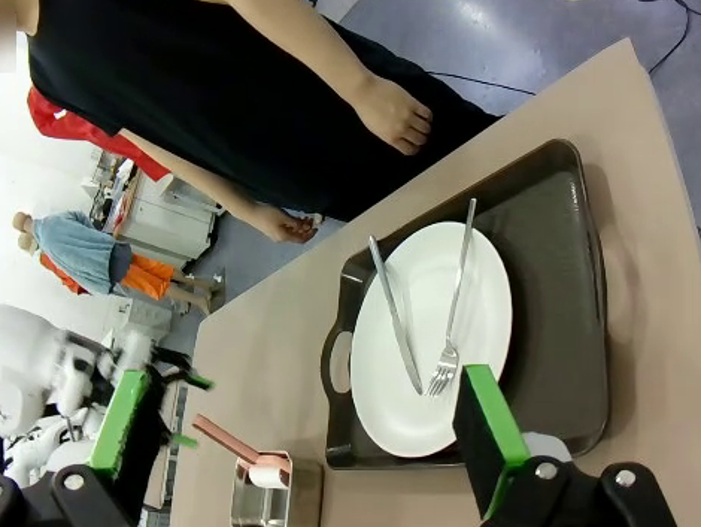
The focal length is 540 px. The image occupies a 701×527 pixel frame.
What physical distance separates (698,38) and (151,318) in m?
5.06

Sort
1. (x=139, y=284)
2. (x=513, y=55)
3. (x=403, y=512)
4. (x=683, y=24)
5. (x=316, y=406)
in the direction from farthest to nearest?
1. (x=139, y=284)
2. (x=513, y=55)
3. (x=683, y=24)
4. (x=316, y=406)
5. (x=403, y=512)

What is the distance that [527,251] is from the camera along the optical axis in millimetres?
510

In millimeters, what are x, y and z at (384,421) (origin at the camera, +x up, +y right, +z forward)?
(-178, 39, 594)

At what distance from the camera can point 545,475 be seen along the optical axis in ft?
0.31

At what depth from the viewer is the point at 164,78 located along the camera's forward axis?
2.323 ft

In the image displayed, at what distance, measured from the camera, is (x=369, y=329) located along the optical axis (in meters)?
0.67

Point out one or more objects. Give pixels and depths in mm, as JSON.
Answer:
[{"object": "table", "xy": [273, 365], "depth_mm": 914}, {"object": "tray", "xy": [555, 320], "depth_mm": 457}]

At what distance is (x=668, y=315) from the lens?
36.8 centimetres

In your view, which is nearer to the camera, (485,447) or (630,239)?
(485,447)

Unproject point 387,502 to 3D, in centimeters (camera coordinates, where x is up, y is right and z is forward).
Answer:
(-27.0, 4.4, 57.3)

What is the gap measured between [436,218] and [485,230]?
7.0 centimetres

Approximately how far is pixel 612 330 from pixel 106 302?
523.0 cm

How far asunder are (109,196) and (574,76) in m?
4.79

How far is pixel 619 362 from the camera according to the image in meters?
0.40

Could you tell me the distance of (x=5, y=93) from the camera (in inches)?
162.31

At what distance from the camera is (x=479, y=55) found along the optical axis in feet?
6.79

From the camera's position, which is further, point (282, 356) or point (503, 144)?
point (282, 356)
